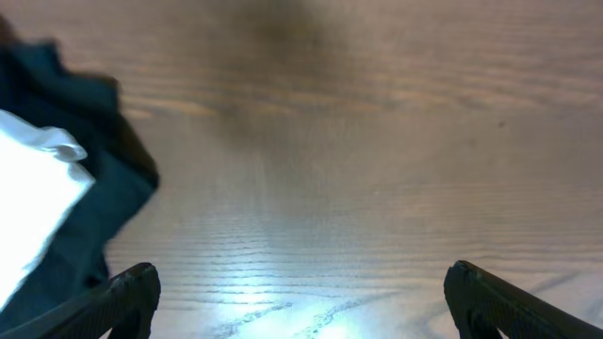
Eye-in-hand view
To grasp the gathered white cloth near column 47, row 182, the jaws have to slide left.
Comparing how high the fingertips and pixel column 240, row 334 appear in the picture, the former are higher.
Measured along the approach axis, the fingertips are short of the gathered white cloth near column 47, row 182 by 10 cm.
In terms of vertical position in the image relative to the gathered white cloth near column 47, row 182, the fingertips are further down.
